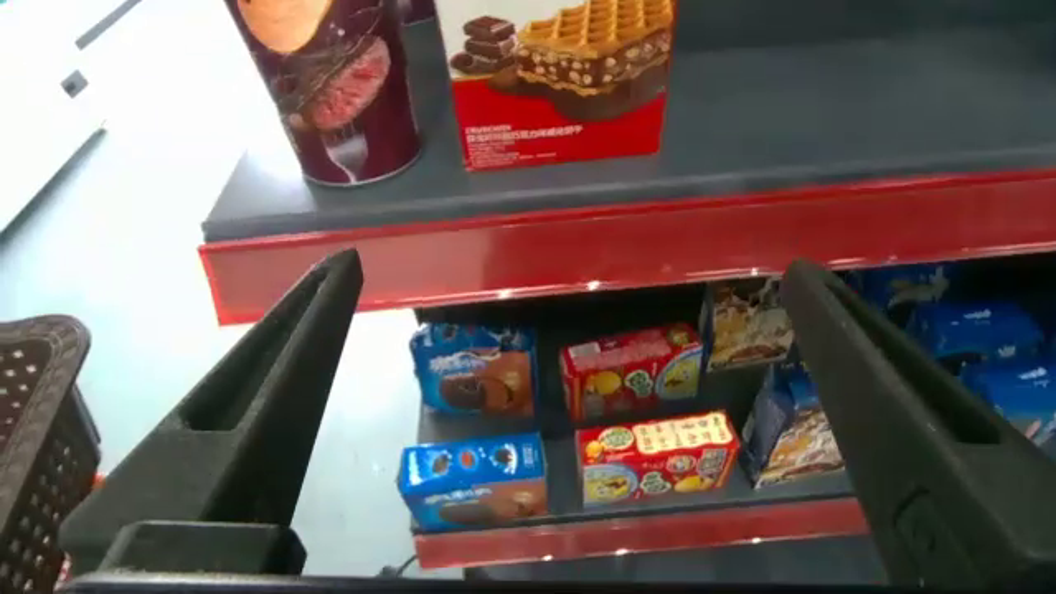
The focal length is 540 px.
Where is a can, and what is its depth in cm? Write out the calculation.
Pixel: (324, 43)
Opposite edges: (273, 95), (406, 74)
Apparent span = √((406 - 273)² + (95 - 74)²) = 135 px
Real span ≈ 6.0 cm
Distance from the camera = focal length · real span / apparent span = 540 · 6.0 / 135 = 24.0 cm
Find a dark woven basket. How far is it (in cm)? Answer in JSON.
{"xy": [50, 438], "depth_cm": 26.5}
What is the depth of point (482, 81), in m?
0.230
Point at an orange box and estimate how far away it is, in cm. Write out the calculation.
Pixel: (662, 456)
Opposite edges: (581, 468), (738, 447)
Apparent span = √((738 - 581)² + (468 - 447)²) = 158 px
Real span ≈ 14.8 cm
Distance from the camera = focal length · real span / apparent span = 540 · 14.8 / 158 = 50.6 cm
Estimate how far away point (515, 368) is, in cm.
59.8
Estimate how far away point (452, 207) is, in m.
0.250
